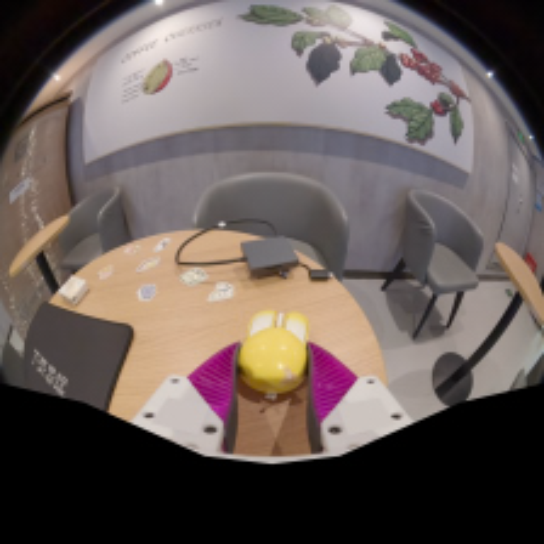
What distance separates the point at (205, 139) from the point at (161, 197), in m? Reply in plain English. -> They're about 0.510 m apart.
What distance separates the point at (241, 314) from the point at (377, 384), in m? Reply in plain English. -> They're about 0.182 m apart.
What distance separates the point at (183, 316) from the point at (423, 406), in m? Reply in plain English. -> They're about 1.275 m apart.
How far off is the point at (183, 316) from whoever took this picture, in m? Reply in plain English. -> 0.239 m, roughly.
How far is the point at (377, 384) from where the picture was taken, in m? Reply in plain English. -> 0.089 m.
